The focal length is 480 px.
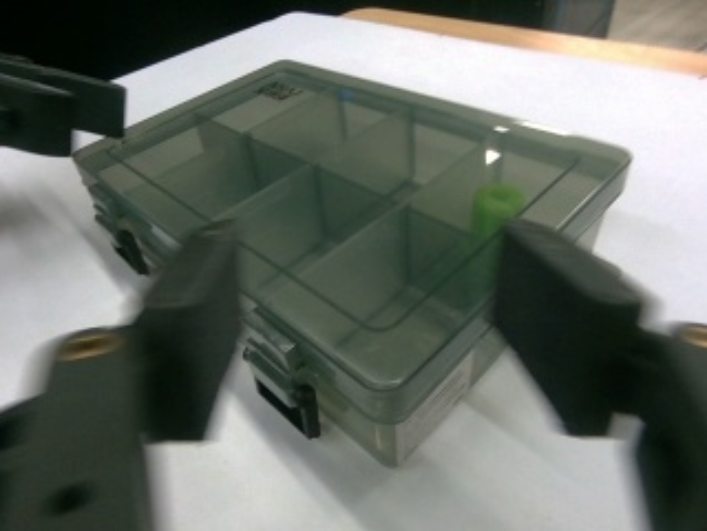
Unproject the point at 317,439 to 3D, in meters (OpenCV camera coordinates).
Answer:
(-0.012, 0.055, 0.151)

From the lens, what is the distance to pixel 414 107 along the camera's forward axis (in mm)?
225

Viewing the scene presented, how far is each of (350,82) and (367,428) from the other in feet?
0.593

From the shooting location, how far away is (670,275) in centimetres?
19.0

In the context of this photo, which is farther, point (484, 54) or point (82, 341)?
point (484, 54)

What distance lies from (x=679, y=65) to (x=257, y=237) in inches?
14.49

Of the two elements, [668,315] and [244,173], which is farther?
[244,173]

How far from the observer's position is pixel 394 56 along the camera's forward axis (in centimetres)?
39.3

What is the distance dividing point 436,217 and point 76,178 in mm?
244

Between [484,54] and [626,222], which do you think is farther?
[484,54]

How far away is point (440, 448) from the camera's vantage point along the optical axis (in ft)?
0.479

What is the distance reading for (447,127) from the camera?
21.9 cm

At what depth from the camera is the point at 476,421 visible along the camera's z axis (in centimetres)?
15.2

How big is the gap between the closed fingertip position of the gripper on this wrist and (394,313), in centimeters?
7.7

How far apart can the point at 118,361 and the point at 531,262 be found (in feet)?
0.228

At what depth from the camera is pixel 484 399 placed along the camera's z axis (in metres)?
0.157

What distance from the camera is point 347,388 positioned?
118 millimetres

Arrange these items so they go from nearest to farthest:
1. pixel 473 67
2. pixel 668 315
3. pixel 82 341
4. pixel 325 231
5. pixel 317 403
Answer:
pixel 82 341 < pixel 317 403 < pixel 668 315 < pixel 325 231 < pixel 473 67

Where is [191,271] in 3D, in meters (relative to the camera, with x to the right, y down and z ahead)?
(-0.028, 0.001, 0.082)

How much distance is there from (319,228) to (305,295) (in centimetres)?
8.4

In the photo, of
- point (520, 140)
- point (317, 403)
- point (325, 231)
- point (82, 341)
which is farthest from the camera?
point (325, 231)

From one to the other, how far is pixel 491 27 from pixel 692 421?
504 millimetres

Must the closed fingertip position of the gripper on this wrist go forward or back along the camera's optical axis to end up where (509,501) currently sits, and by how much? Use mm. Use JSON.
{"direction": "forward", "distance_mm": 20}

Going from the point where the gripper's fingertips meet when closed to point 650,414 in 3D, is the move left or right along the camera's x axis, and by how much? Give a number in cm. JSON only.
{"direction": "right", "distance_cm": 3.6}

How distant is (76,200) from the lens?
10.87 inches

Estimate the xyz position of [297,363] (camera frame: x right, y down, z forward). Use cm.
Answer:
(-1.5, 2.7, 12.9)

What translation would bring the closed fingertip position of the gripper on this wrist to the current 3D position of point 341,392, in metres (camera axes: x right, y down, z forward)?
(-0.008, 0.026, 0.011)
